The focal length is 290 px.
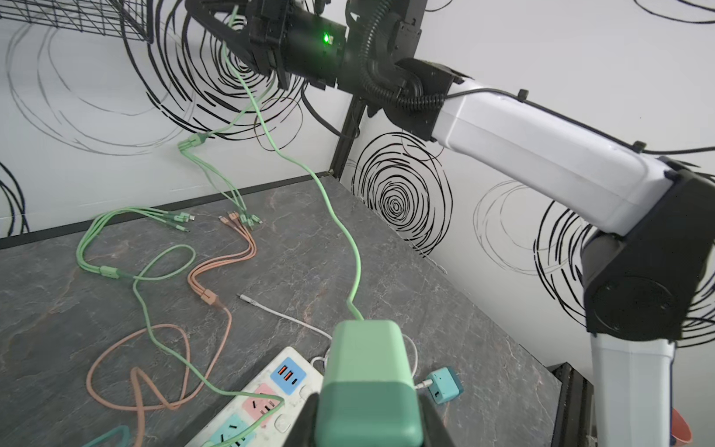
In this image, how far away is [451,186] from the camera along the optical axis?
2.256 ft

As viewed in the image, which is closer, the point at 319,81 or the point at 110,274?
the point at 319,81

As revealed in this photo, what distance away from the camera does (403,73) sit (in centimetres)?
27.4

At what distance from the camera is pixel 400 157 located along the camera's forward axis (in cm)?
75.5

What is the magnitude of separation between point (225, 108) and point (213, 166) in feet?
0.36

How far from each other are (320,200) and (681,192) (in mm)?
615

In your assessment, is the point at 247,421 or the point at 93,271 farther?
the point at 93,271

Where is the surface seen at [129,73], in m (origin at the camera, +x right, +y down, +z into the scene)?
(-0.317, -0.194, 0.433)

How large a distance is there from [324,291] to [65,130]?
421 mm

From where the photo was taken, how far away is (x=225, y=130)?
0.58m

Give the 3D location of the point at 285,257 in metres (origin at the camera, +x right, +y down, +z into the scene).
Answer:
(-0.133, 0.062, 0.551)

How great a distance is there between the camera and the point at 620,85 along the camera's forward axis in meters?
0.46

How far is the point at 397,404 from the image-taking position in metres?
0.07

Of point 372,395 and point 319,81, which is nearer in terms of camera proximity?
point 372,395

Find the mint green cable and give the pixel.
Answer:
[327, 201]

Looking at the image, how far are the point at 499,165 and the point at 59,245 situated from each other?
22.41 inches

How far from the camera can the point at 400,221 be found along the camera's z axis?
0.80 metres

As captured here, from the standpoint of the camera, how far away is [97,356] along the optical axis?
0.34 meters
